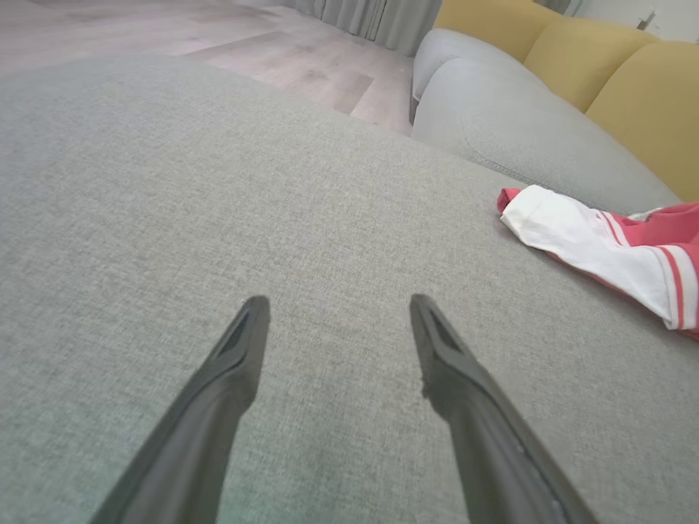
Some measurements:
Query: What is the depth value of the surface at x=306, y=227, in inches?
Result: 7.9 inches
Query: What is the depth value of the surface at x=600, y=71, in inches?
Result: 56.7 inches
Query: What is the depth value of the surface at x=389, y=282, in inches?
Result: 7.4 inches
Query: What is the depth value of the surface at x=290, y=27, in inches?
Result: 102.0 inches
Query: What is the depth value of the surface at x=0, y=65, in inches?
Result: 37.1 inches
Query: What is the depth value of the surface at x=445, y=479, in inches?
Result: 5.0 inches
